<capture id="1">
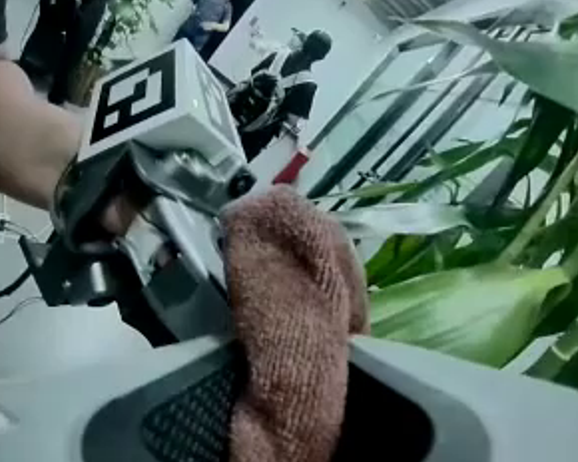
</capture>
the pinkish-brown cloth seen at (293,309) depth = 68mm
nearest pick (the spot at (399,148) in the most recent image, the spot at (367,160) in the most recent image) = The spot at (399,148) in the most recent image
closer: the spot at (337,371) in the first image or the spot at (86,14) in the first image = The spot at (337,371) in the first image
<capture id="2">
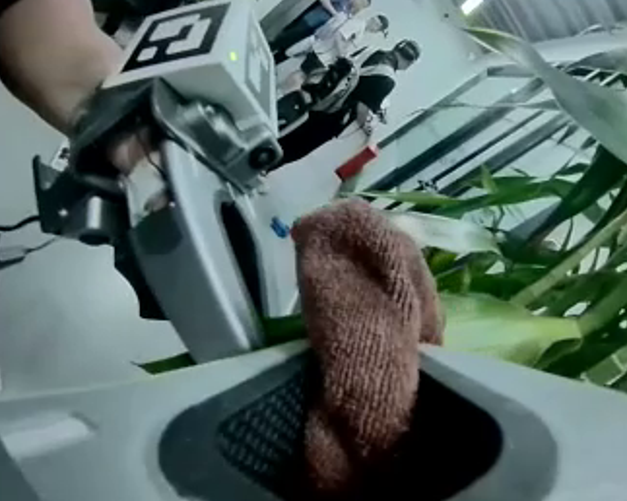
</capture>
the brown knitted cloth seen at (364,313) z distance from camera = 68mm
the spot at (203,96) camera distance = 124mm
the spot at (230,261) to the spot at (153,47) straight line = 109mm
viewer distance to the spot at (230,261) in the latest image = 128mm
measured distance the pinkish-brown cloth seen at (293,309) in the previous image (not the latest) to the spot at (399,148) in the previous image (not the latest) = 1945mm
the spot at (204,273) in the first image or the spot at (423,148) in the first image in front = The spot at (204,273) in the first image
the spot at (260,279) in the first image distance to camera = 73mm
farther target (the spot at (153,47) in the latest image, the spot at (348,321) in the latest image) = The spot at (153,47) in the latest image
